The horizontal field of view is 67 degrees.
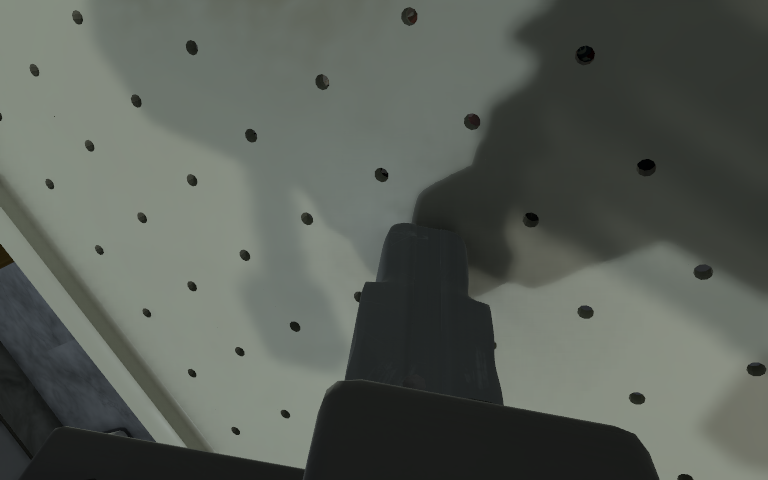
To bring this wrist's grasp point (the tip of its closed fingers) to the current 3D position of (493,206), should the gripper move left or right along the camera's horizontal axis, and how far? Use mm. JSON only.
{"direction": "right", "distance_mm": 19}

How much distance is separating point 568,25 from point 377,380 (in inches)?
3.32

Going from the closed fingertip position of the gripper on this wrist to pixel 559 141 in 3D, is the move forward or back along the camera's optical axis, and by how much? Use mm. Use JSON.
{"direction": "back", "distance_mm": 22}

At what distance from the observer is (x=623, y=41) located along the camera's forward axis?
122 millimetres

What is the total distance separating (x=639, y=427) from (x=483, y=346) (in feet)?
0.25

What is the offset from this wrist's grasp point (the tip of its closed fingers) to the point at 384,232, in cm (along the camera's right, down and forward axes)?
(-0.9, -1.0, 0.6)

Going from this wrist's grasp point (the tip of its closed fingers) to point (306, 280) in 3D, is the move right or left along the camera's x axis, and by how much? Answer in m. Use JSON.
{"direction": "left", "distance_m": 0.033}

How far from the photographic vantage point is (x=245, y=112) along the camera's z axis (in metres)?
0.17

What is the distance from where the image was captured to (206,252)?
0.19 meters

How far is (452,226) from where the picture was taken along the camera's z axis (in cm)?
15.5

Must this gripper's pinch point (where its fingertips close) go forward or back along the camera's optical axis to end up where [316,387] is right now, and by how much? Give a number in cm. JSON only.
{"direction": "forward", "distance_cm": 4.3}

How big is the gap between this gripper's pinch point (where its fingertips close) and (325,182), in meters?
0.04

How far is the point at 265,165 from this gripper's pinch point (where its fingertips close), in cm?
5.4

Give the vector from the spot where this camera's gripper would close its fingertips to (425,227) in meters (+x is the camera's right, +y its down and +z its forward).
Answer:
(0.002, -0.011, -0.008)

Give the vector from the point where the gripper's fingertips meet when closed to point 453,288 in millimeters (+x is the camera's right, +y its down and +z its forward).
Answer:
(6, 2, -30)

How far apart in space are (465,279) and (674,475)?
8.7 cm

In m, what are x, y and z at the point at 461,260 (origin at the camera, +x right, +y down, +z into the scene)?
(0.018, 0.005, 0.139)

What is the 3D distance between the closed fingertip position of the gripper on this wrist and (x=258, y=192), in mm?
54

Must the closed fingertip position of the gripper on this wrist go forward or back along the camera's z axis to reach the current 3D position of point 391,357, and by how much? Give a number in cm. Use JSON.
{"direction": "back", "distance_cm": 5.3}

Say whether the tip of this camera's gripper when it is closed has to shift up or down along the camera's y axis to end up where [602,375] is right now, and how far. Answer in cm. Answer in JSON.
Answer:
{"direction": "down", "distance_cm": 2.8}
